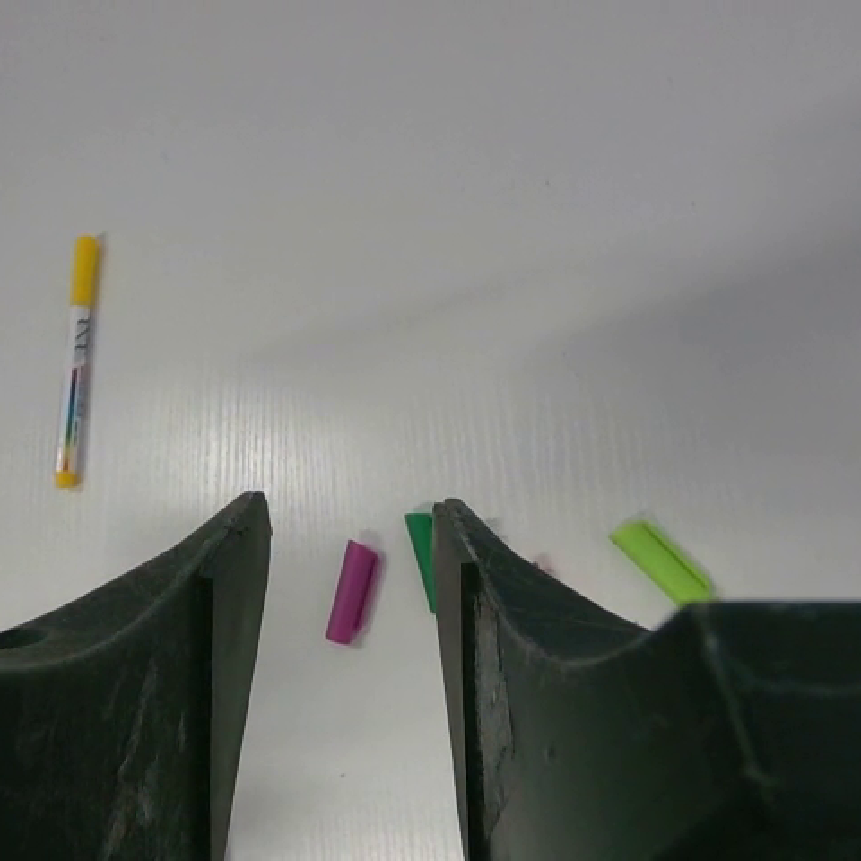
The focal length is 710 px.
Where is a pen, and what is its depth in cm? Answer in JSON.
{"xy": [67, 474], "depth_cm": 36.2}
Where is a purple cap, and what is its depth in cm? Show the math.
Location: (357, 573)
Endpoints: (341, 643), (364, 547)
Span in the image = sqrt((364 - 341)**2 + (643 - 547)**2) = 99 px
Actual span ~ 4.0 cm
Distance from the camera = focal length * actual span / span in the image = 710 * 4.0 / 99 = 28.7 cm
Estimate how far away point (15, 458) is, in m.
0.382
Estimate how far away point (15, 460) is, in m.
0.382
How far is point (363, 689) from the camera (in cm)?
28.6
